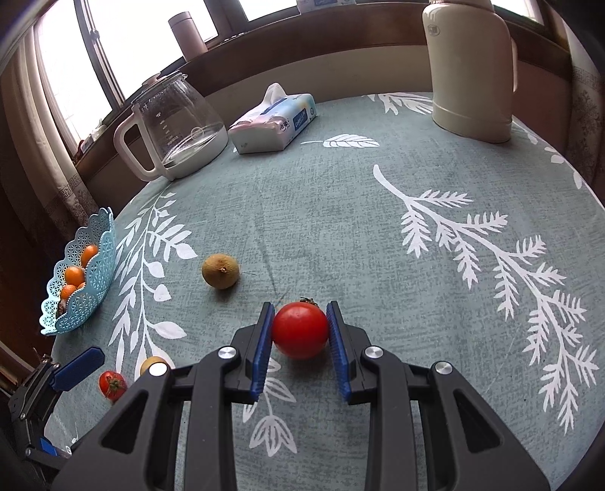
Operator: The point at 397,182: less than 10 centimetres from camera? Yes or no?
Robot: no
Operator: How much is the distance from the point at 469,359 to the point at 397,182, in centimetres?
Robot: 15.1
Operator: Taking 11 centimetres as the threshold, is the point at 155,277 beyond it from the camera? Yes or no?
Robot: yes
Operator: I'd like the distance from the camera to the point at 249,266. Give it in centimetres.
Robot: 18.0
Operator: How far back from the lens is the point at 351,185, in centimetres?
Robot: 20.1
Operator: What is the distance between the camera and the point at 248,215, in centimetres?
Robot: 22.1
